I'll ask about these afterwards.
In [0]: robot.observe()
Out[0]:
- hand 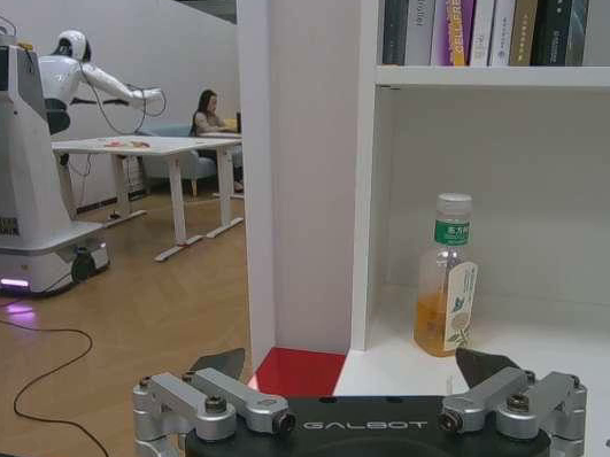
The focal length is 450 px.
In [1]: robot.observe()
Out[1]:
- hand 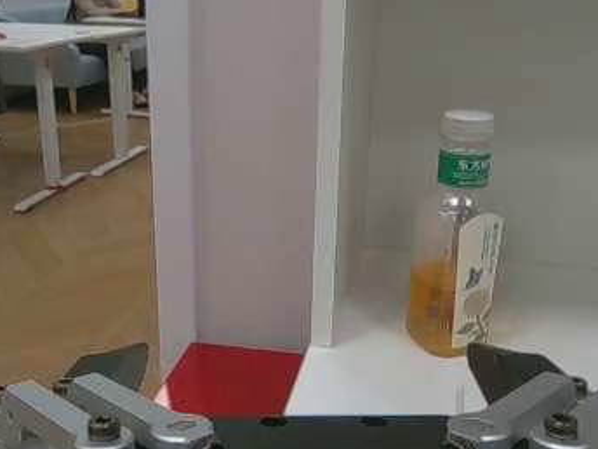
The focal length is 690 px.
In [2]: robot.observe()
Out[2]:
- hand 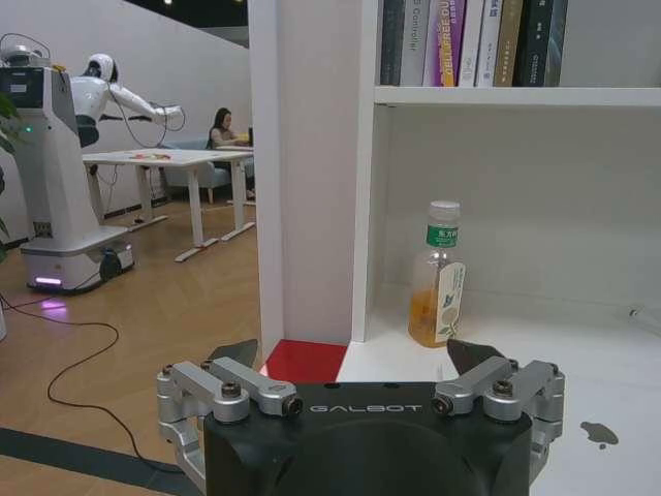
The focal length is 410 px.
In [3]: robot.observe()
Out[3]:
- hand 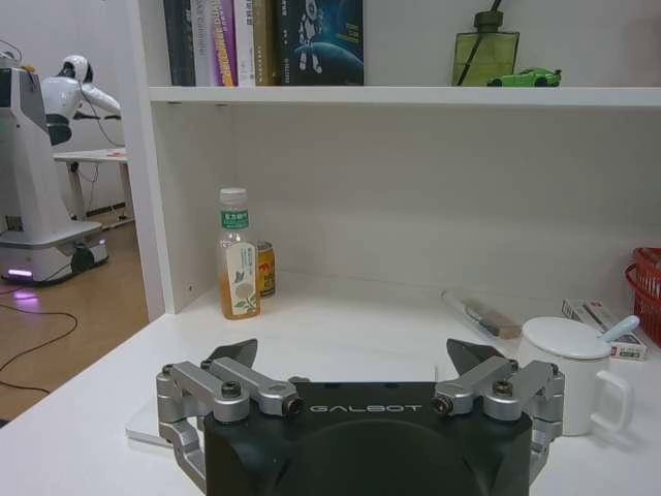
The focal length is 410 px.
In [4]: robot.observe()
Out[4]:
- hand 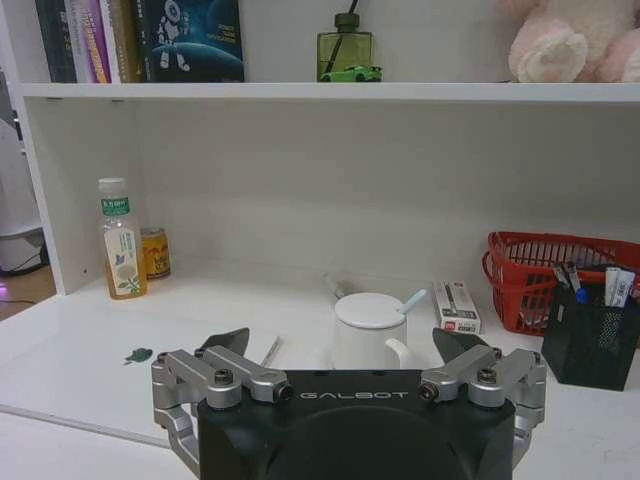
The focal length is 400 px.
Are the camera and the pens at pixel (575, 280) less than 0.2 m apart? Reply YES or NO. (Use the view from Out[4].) NO
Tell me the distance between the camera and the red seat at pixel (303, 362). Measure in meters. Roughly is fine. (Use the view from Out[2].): 0.8 m
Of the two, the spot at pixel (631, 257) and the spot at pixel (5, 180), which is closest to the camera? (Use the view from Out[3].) The spot at pixel (631, 257)
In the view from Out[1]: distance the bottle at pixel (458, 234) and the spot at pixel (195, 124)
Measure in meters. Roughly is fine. 0.4 m
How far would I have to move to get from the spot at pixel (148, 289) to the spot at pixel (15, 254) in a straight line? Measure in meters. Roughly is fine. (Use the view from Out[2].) 1.4 m
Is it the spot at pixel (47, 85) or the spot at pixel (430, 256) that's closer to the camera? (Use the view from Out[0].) The spot at pixel (430, 256)
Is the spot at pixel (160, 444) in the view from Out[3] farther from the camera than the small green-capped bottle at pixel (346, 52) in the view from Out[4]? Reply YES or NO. NO
